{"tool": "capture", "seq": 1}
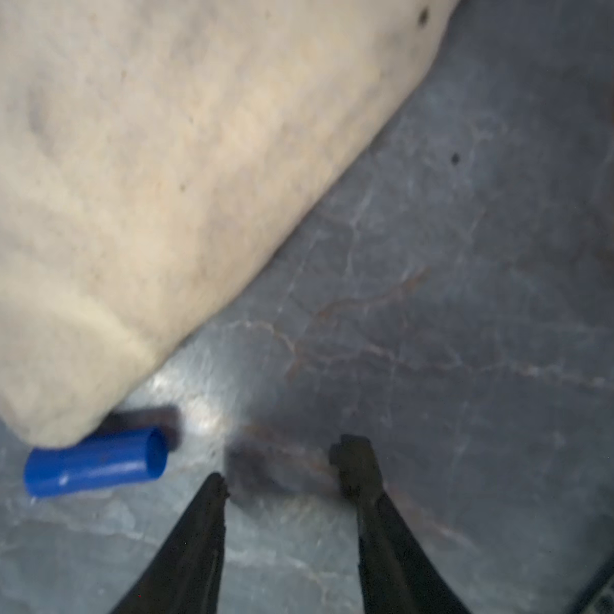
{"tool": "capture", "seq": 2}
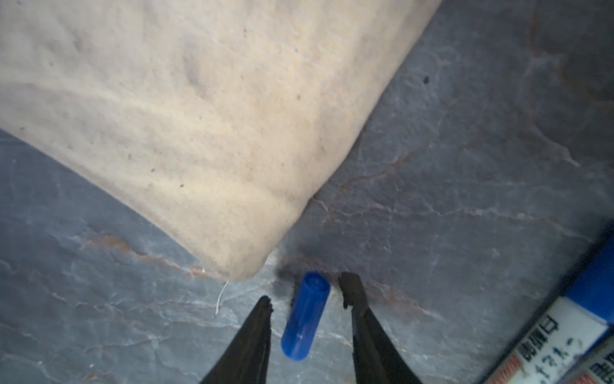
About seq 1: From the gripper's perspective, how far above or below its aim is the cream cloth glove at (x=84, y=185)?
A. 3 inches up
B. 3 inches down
A. 3 inches up
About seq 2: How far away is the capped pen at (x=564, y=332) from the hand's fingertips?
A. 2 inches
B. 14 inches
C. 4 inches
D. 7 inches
C. 4 inches
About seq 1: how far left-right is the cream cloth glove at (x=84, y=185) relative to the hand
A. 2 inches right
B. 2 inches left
B. 2 inches left
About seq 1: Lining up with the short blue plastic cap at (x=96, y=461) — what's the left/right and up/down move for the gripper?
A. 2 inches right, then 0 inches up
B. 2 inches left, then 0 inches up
B. 2 inches left, then 0 inches up
